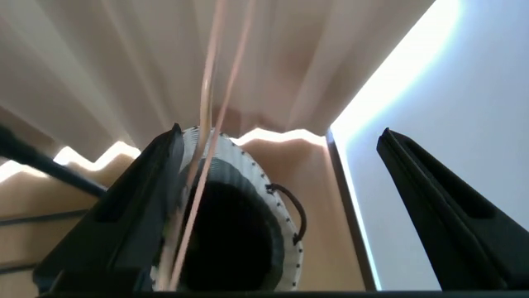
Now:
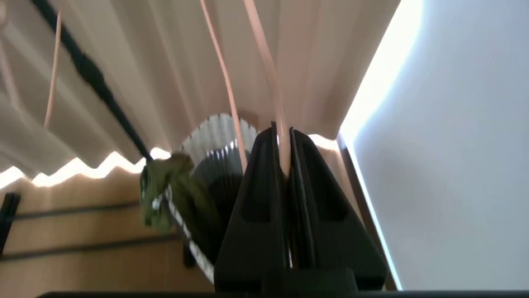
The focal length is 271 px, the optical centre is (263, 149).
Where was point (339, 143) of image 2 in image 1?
[327, 139]
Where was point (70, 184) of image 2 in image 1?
[13, 185]
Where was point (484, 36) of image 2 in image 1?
out of view
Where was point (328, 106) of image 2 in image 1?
[321, 102]
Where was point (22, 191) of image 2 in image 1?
out of view
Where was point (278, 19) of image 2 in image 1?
[281, 10]
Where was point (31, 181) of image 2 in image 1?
out of view
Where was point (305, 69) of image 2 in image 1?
[303, 65]
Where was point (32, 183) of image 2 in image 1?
out of view
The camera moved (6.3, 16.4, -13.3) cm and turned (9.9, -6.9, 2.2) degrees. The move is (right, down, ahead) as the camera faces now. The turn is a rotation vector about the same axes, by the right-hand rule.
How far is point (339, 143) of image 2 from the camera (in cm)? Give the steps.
Same point in image 1: (327, 139)
Lens distortion: small
With the camera's turn undone = (327, 139) rotated by (-9.9, 6.9, -2.2) degrees = (364, 183)
Disparity in y = 183 − 143 = 40 px
Pixels from centre = 183 − 149 = 34 px
Depth = (focal length × move down − pixels from centre × move ahead) ÷ disparity = (271 × 16.4 − 34 × (-13.3)) ÷ 40 = (4444.4 − (-452.2)) ÷ 40 = 4896.6 ÷ 40 = 122.4 cm
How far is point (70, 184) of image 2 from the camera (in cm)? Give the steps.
Same point in image 1: (13, 185)
Lens distortion: small
With the camera's turn undone = (13, 185) rotated by (-9.9, 6.9, -2.2) degrees = (62, 237)
Disparity in y = 237 − 184 = 53 px
Pixels from centre = 237 − 149 = 88 px
Depth = (focal length × move down − pixels from centre × move ahead) ÷ disparity = (271 × 16.4 − 88 × (-13.3)) ÷ 53 = (4444.4 − (-1170.4)) ÷ 53 = 5614.8 ÷ 53 = 105.9 cm
